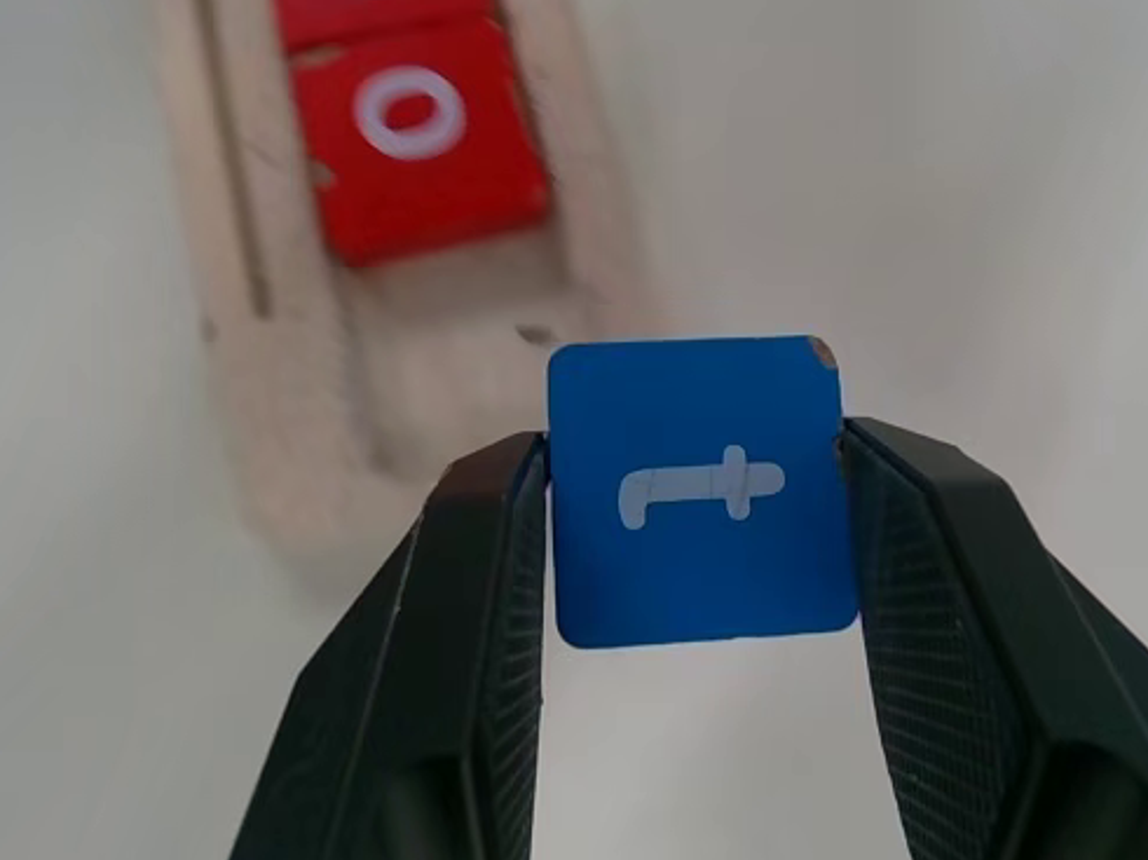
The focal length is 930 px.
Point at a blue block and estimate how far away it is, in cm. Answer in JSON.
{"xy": [701, 519], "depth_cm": 9.5}
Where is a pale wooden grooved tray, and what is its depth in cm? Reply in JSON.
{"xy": [359, 380], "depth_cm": 13.4}
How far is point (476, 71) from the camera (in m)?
0.14
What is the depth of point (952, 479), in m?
0.08
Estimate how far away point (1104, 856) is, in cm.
5.8
